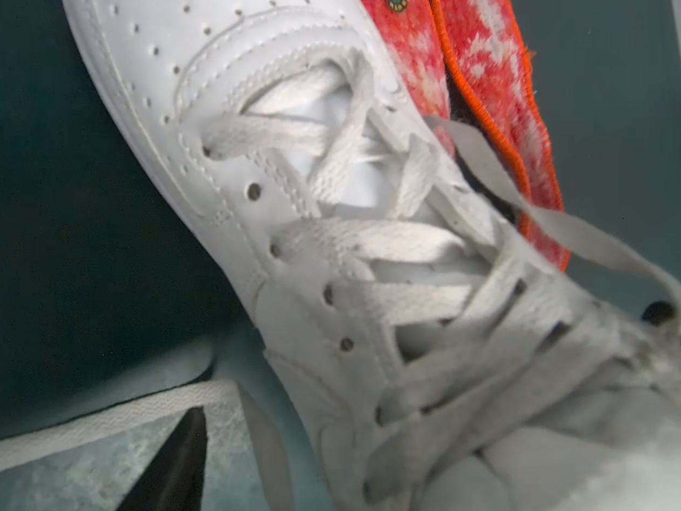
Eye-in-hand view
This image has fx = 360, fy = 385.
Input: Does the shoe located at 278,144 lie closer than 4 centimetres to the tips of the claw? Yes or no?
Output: no
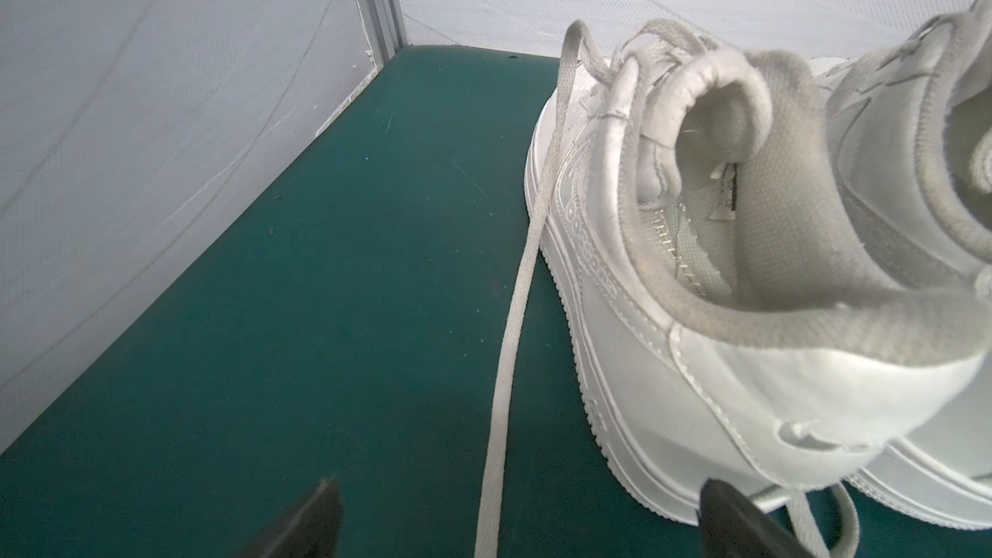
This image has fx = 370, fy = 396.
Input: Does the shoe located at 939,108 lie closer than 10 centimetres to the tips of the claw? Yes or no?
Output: no
